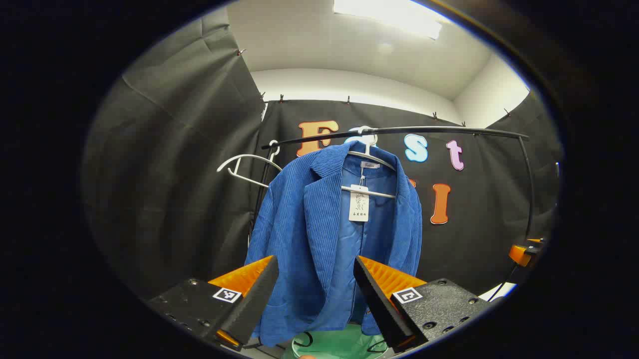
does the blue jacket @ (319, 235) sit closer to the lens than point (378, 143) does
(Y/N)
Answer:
Y.
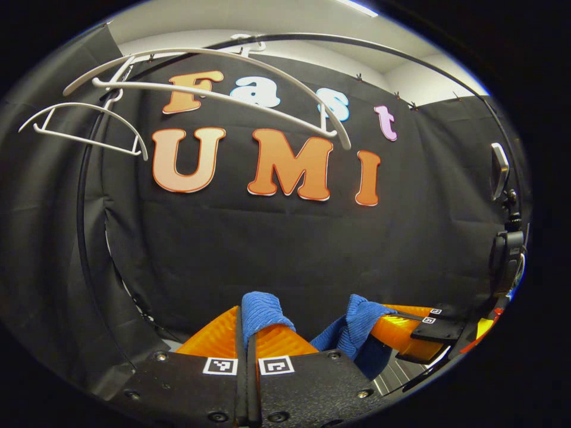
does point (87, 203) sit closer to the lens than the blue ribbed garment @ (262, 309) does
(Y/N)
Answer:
N.
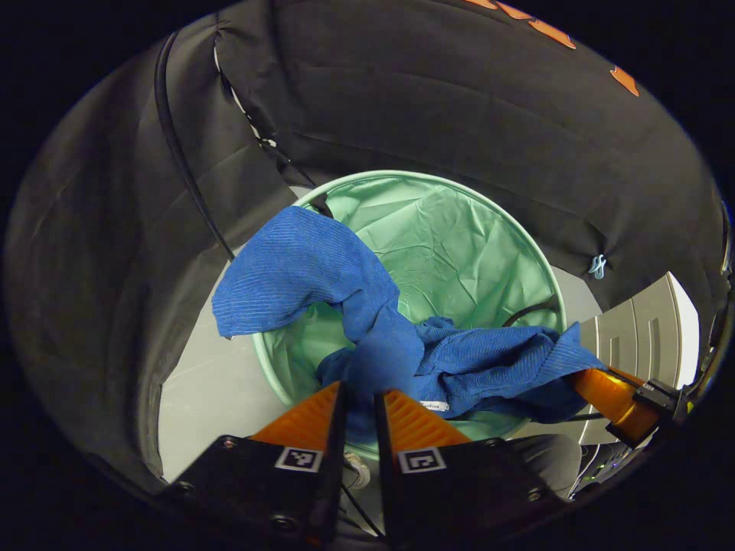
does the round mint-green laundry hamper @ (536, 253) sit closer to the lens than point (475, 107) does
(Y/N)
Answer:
Y.
